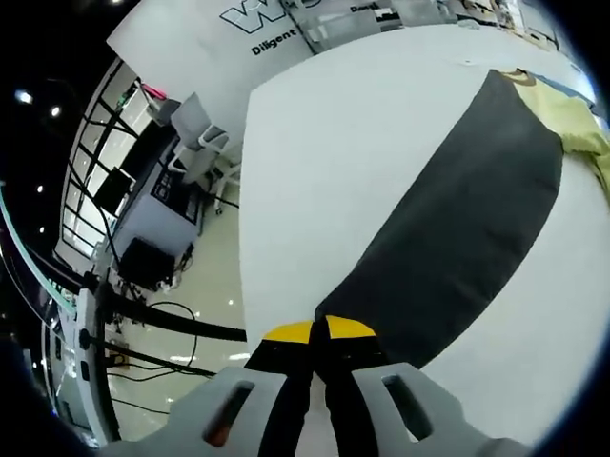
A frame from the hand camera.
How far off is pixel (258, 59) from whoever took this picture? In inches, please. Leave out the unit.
63.5

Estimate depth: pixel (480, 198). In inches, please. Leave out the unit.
4.3

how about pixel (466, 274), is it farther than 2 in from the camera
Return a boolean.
True

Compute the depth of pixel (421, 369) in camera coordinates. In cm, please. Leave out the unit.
8.4

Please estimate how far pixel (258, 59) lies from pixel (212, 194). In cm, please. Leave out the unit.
162.3

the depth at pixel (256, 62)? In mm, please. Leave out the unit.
1633

